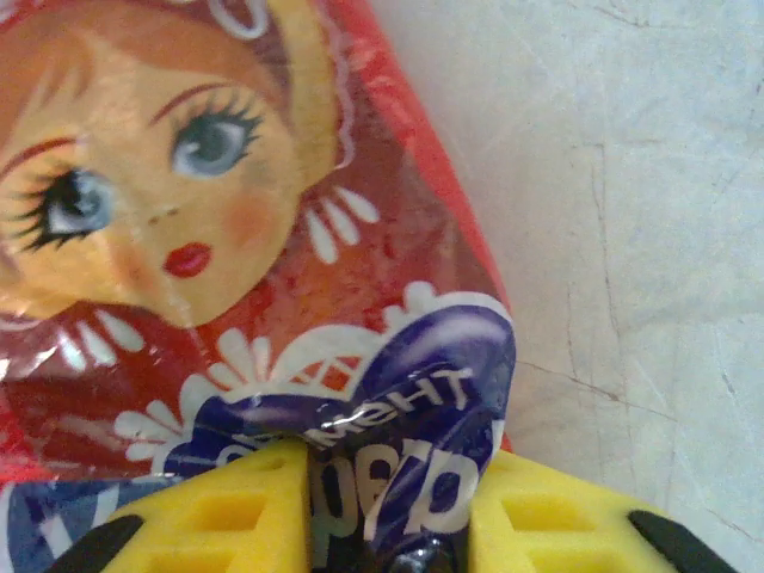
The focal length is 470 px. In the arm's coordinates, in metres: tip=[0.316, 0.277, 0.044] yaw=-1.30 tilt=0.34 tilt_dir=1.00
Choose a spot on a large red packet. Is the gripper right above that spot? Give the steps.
Large red packet: pixel (245, 262)
Spot straight below the gripper: (383, 464)
Gap right in the image: about -0.019 m
Gap up in the image: about 0.043 m
Image right, in the arm's axes = (cos(yaw), sin(yaw)) = (cos(-1.30), sin(-1.30)) = (0.267, -0.964)
Image up, in the arm's axes = (-sin(yaw), cos(yaw)) = (0.964, 0.267)
Move = gap right * image right + gap up * image up = -0.019 * (0.267, -0.964) + 0.043 * (0.964, 0.267) = (0.036, 0.030) m
Target = tip + move = (0.316, 0.277) + (0.036, 0.030) = (0.352, 0.307) m
Distance to move = sqrt(0.036^2 + 0.030^2) = 0.047 m
Lined up (within 0.02 m)? 0.047 >= 0.02, so no
